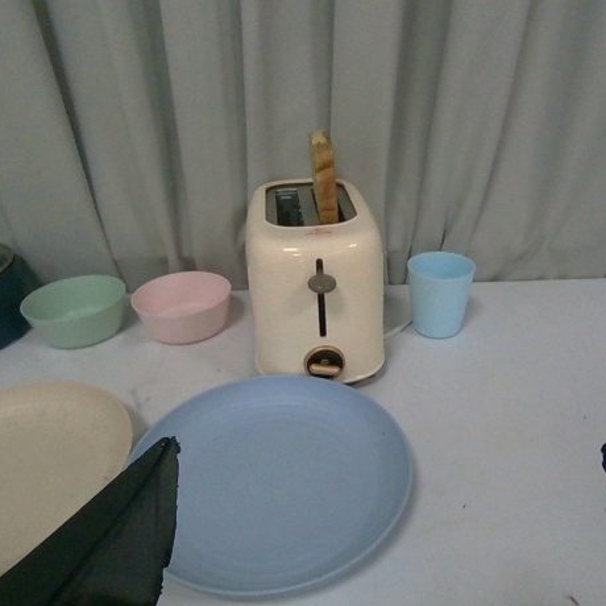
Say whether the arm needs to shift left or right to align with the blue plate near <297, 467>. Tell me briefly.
Left for the blue plate.
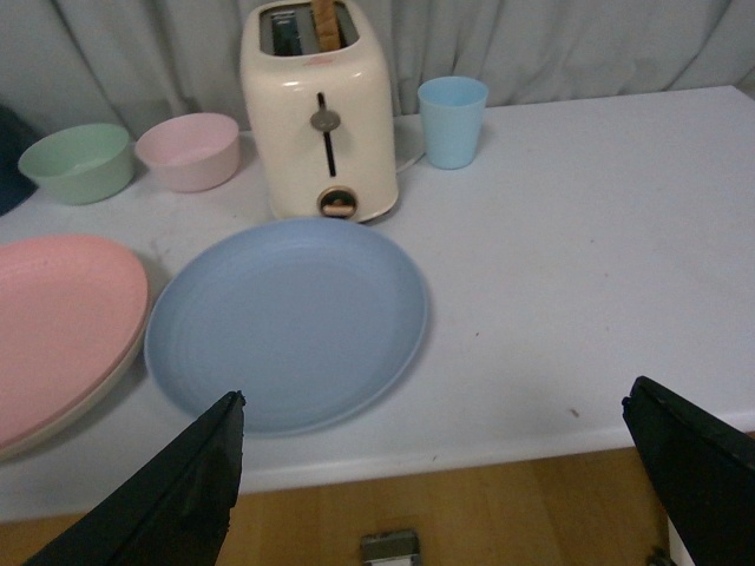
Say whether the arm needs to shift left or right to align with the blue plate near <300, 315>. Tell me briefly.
Left for the blue plate near <300, 315>.
